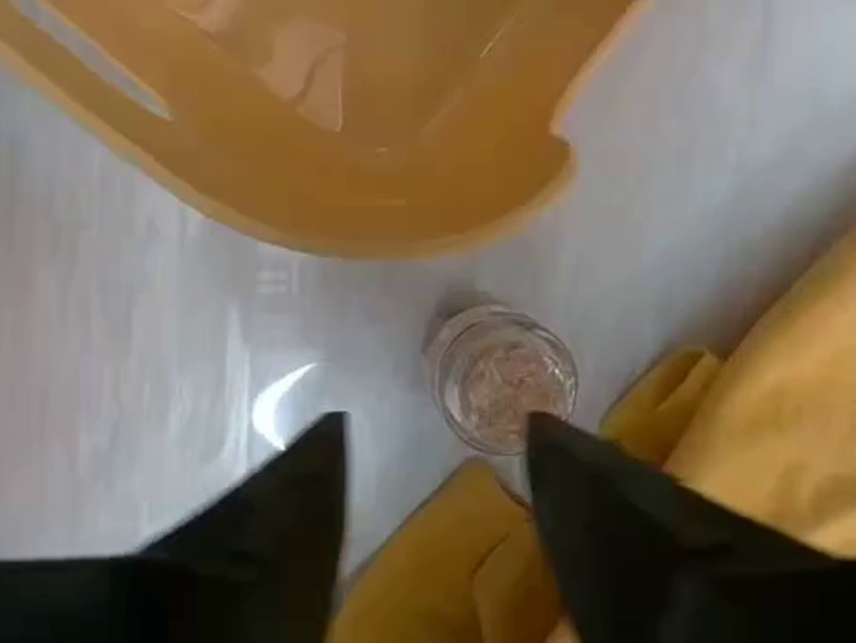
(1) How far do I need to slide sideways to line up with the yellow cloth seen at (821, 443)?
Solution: right 13.2 centimeters
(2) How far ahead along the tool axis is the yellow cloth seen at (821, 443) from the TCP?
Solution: 7.4 centimeters
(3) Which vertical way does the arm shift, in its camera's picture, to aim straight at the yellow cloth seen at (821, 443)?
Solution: down
